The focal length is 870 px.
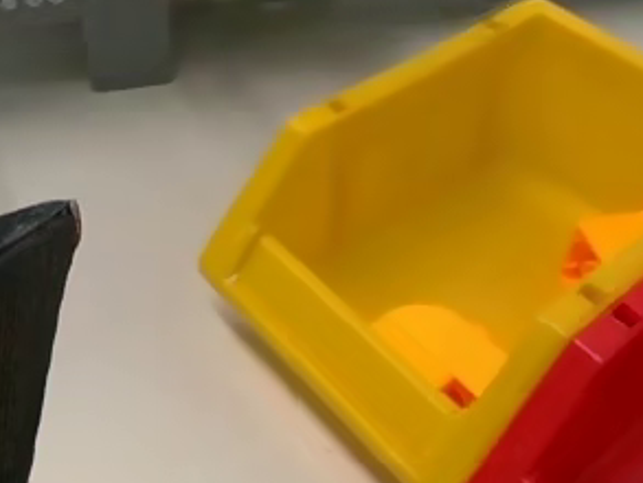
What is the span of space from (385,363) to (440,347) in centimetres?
2.3

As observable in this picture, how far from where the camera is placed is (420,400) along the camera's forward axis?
25.6 centimetres

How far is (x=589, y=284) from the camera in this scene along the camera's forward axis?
9.56 inches

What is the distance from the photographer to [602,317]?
23.4 centimetres

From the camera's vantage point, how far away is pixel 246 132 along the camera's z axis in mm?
403

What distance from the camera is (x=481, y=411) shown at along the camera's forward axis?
23.9 cm

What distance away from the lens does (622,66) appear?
13.03 inches

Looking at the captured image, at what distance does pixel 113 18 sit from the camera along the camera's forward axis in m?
0.39

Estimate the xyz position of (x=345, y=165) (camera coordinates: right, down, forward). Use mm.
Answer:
(9, -28, 311)

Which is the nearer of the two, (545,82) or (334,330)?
(334,330)

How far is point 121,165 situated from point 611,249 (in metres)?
0.21

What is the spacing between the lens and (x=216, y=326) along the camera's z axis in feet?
1.07

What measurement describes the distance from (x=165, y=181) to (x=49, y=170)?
0.05 m

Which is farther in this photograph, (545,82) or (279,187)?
(545,82)

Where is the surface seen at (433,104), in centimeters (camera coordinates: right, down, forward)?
(4.3, -5.3, 33.1)

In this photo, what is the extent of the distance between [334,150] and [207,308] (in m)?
0.08

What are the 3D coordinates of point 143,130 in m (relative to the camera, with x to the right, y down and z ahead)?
(-0.083, -0.052, 0.400)

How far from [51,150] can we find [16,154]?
0.61 inches

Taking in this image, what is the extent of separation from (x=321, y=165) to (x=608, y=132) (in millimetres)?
125

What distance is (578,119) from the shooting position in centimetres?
35.5
